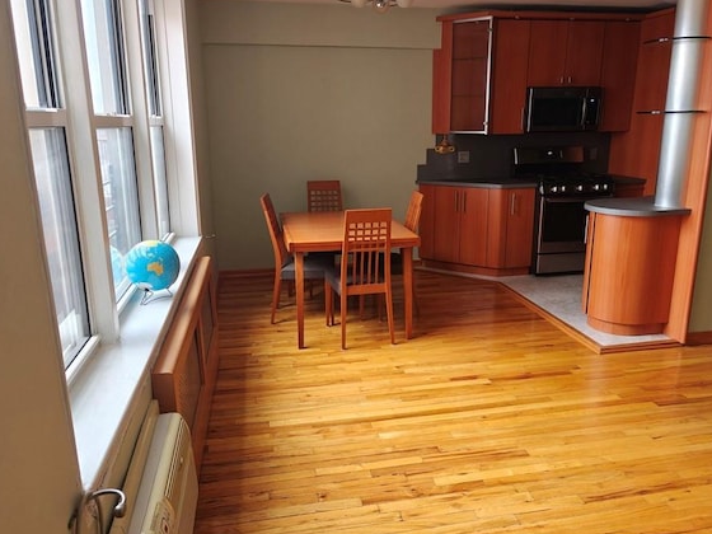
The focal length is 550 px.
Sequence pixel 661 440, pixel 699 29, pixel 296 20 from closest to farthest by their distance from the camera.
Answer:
1. pixel 661 440
2. pixel 699 29
3. pixel 296 20

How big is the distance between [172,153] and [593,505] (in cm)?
315

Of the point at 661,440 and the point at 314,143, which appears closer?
the point at 661,440

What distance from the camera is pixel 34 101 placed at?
1.60 m

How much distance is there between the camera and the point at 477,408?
9.22 ft

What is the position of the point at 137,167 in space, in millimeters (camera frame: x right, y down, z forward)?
(-1143, -525, 2894)

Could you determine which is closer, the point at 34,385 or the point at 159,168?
the point at 34,385

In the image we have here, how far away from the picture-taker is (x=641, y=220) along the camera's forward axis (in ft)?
11.0

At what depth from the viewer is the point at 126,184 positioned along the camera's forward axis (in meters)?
2.78

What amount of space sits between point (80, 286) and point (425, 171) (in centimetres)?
401

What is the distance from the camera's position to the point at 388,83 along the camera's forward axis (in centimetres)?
512

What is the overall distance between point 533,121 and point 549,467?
3.57 m

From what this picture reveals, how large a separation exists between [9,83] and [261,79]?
13.8ft

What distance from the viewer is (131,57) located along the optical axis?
9.16 feet

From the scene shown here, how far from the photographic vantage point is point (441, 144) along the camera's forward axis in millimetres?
5295

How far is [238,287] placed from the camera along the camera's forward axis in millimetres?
4920

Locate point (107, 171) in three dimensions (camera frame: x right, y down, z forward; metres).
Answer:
(-1.09, -0.42, 2.42)

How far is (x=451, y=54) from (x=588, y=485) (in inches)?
158

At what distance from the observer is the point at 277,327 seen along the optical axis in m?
3.97

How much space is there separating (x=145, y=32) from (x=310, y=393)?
237cm

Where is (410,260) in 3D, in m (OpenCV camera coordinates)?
(0.36, -0.05, 3.59)

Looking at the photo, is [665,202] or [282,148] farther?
[282,148]

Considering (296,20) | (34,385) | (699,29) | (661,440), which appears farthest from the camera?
(296,20)
